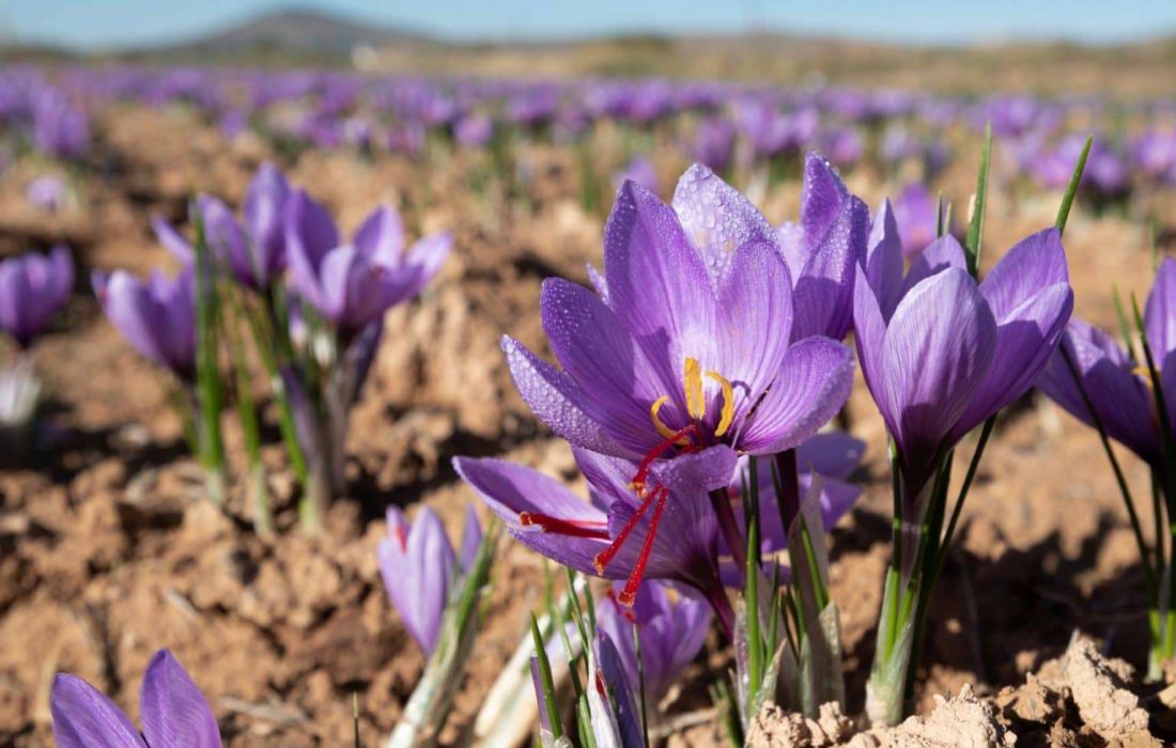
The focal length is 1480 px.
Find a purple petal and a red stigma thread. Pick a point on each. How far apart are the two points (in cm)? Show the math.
Purple petal: pixel (933, 362), depth ≈ 22.2 cm
Red stigma thread: pixel (645, 552), depth ≈ 22.7 cm
Gap in the image plane ≈ 5.2 cm
Depth gap = 22.7 − 22.2 = 0.5 cm
Total distance = √(gap in the image plane² + depth gap²) = √(5.2² + 0.5²) = 5.2 cm
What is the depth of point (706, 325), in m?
0.245
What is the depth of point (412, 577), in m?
0.322
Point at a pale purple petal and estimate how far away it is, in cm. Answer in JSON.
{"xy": [801, 396], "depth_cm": 22.6}
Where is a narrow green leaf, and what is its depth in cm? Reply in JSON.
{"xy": [978, 206], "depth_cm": 24.6}
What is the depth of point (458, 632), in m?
0.305
